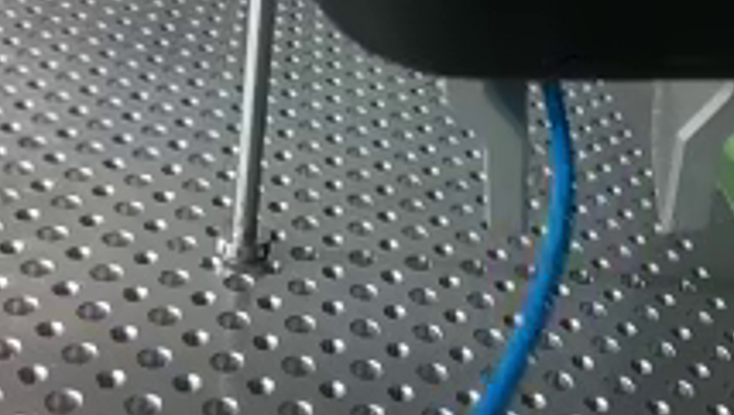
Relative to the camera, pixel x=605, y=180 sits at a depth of 17.8 in.
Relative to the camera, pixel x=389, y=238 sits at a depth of 15.2 in.
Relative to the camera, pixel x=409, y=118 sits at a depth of 18.8 in.
